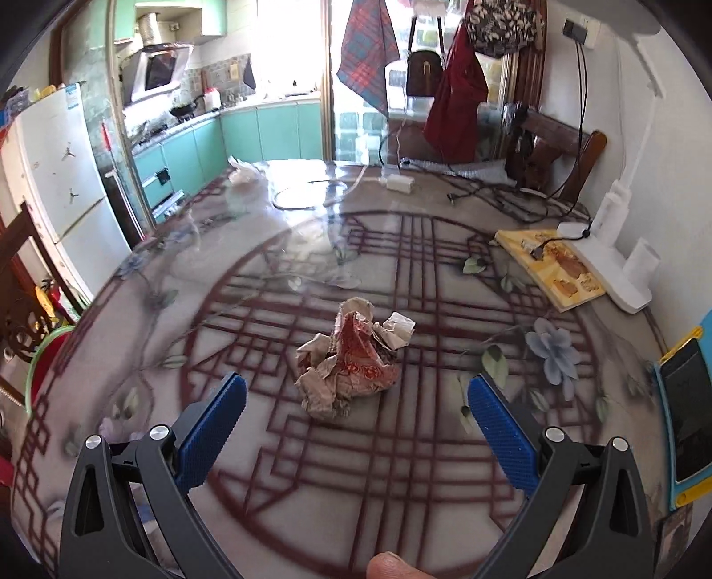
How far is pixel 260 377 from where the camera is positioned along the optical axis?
209 millimetres

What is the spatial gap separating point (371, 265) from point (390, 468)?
0.210 metres

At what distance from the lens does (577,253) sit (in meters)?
0.323

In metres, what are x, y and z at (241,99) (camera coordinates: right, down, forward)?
(-1.232, -2.145, 2.157)

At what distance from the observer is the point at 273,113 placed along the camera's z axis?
6.589 ft

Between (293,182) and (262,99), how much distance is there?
2633 millimetres

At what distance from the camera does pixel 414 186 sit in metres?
0.458

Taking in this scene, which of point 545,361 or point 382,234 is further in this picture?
point 382,234

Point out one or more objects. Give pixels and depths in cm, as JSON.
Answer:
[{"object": "crumpled wrapper", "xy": [351, 361], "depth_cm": 17.6}]

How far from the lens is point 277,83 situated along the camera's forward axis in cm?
212.2

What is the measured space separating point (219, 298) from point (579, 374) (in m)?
0.386

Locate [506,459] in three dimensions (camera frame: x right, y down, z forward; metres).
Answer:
(0.049, 0.052, 0.069)

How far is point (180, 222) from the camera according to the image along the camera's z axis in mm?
394

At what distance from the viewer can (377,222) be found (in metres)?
0.368

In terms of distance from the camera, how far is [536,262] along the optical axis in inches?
12.04

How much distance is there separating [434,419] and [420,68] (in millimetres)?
977

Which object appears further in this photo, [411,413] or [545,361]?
[545,361]

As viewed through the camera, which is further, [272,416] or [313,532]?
[272,416]
